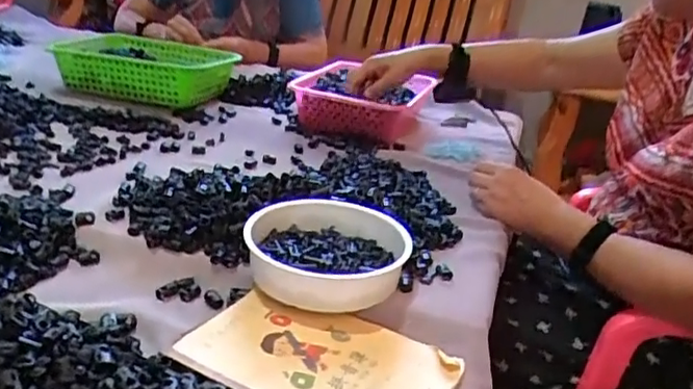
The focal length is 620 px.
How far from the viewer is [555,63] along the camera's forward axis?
4.361 feet

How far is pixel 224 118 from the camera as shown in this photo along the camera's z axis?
1.076 meters

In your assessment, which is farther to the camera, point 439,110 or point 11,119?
point 439,110

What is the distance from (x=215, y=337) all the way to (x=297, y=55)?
124.5 centimetres

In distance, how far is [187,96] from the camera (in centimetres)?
107.1

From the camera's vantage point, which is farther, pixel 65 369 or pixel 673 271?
pixel 673 271

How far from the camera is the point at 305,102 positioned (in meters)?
1.090

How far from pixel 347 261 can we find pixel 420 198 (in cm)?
23.8

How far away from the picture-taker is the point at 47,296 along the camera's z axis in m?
0.577

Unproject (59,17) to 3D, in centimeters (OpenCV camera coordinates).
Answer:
(-113.8, -70.4, 246.3)

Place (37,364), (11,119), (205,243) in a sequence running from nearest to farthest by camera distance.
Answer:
1. (37,364)
2. (205,243)
3. (11,119)

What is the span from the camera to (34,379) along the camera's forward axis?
430mm

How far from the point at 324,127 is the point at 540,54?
465mm

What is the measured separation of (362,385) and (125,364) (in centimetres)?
18.1

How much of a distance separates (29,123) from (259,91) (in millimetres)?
461

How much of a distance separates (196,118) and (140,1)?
68.0 cm

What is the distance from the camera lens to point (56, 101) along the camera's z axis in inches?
39.40

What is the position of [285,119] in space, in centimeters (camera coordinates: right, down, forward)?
(-10.9, -13.5, 111.0)

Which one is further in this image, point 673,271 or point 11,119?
point 11,119

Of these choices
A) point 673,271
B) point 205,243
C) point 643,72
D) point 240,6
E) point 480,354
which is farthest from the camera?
point 240,6

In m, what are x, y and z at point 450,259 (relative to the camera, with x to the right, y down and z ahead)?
(0.116, 0.073, 0.698)

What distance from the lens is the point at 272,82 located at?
4.082 feet

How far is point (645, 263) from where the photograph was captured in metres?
0.722
